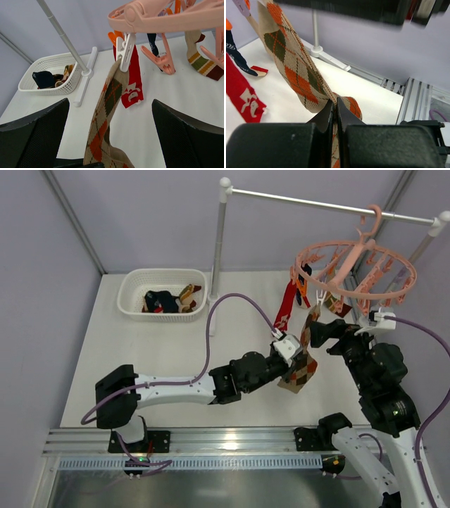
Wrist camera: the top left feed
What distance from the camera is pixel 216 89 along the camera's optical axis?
45.0 cm

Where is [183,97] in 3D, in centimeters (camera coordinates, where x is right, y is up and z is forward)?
(24.5, -4.8, 47.1)

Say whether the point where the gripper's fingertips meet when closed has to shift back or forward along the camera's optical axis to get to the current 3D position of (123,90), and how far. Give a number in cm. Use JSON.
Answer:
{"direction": "forward", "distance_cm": 4.5}

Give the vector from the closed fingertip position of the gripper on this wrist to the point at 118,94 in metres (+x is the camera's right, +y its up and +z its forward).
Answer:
(0.011, 0.003, 0.040)

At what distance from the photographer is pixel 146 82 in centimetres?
56.1

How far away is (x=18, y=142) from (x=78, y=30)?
74.8 centimetres

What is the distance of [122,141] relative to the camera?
460 mm

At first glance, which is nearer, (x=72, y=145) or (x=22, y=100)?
(x=72, y=145)

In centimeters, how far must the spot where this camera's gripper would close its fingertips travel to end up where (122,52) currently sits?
6.9

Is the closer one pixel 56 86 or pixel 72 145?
pixel 72 145

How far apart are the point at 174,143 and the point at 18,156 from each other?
0.094 metres

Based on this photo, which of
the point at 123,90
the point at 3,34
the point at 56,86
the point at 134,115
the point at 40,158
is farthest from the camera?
the point at 3,34

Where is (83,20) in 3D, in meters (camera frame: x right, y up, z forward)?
(-0.147, 0.316, 0.679)

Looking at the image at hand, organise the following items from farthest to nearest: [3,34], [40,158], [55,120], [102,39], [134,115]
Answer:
[3,34], [102,39], [134,115], [55,120], [40,158]

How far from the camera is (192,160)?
0.244 ft

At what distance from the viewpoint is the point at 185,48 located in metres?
0.590

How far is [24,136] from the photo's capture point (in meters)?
0.073

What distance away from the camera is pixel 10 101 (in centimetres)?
85.5

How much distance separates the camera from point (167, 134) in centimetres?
10.5

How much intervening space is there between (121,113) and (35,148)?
448 mm

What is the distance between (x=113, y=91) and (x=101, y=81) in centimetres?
47.3

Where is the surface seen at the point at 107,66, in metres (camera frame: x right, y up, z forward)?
(-0.027, 0.085, 0.694)

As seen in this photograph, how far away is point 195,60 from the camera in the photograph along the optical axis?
0.498m

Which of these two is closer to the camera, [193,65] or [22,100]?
[193,65]

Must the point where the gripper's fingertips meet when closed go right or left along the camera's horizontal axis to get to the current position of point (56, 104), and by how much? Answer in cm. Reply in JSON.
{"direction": "left", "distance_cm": 4.7}

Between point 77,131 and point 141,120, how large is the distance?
0.839 feet
